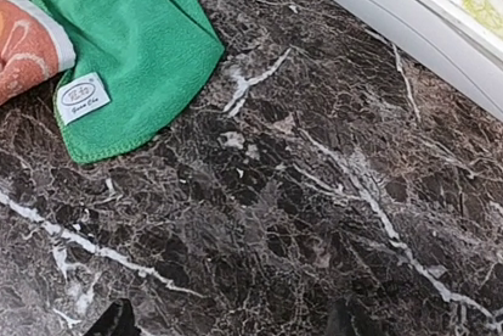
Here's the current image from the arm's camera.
- Would a small move of the gripper to the camera's left take it farther from the white tag @ column 82, row 95?
- no
- If the centre marker had to be moved to sit on the green towel @ column 136, row 24, should the marker go right or left?
- left
